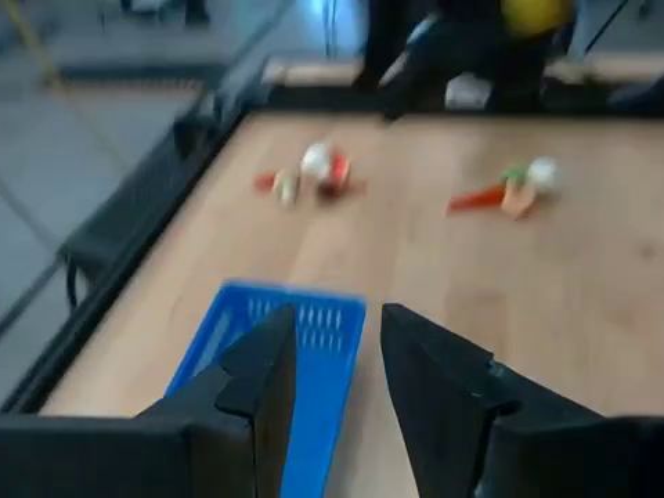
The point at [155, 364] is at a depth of 36 cm.
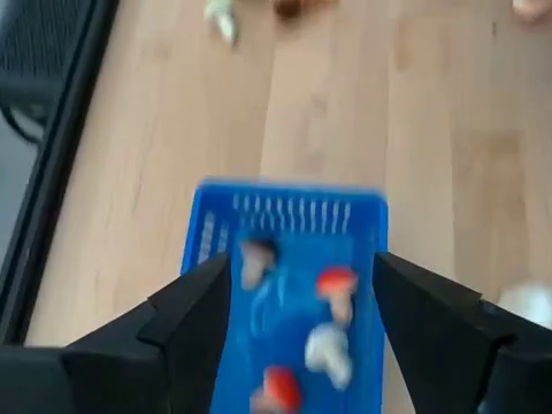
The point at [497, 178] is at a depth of 26 cm.
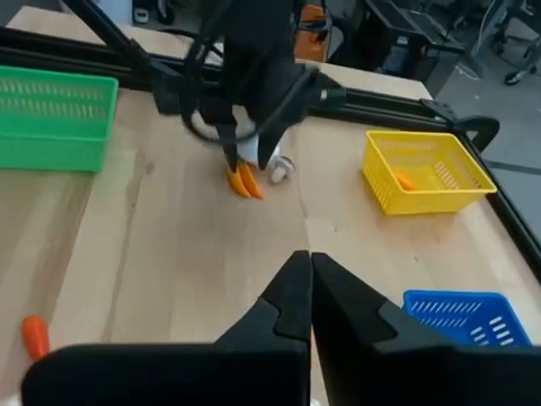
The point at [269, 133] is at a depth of 37 cm.
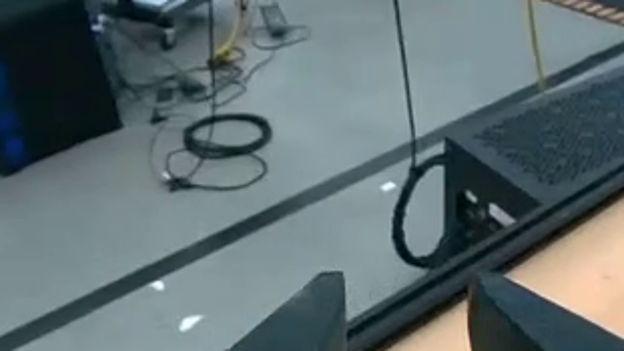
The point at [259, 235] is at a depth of 179 cm.
